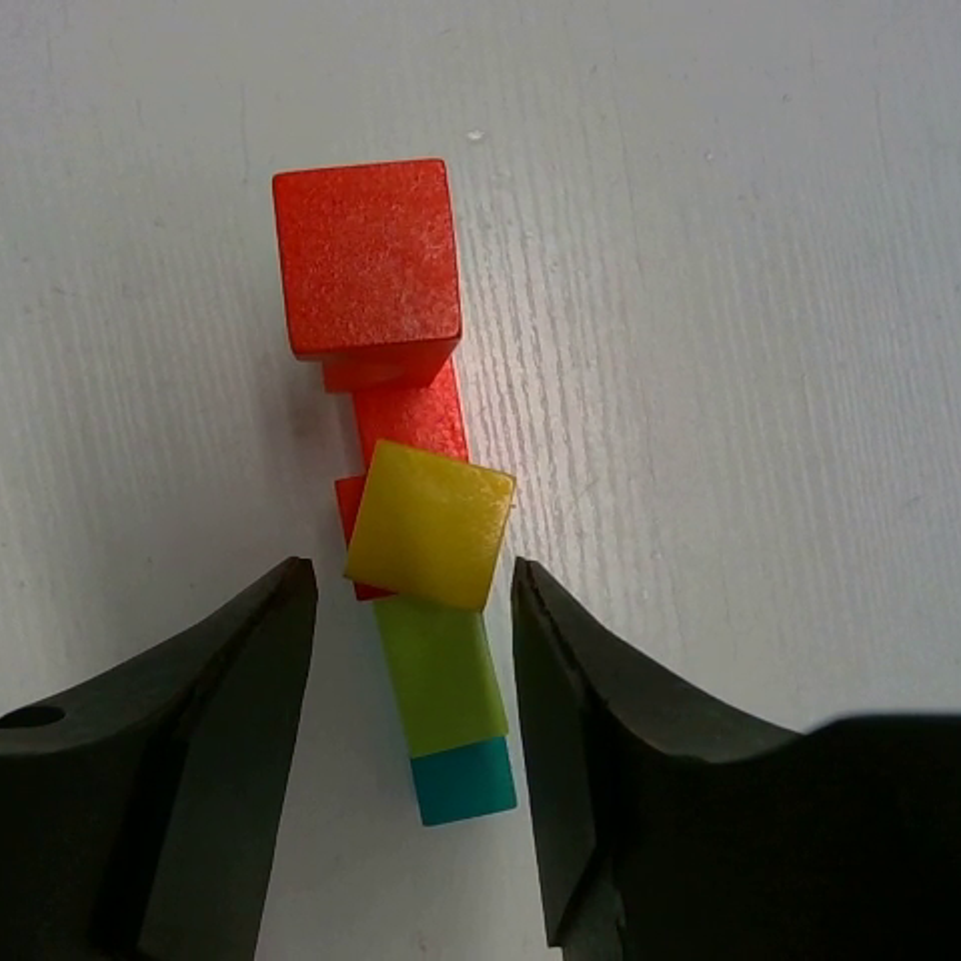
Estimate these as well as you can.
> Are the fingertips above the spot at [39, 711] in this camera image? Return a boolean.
True
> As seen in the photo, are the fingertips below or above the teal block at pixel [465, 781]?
Above
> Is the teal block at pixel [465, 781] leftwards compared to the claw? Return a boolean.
False
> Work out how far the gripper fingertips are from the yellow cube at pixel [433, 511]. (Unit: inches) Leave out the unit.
0.8
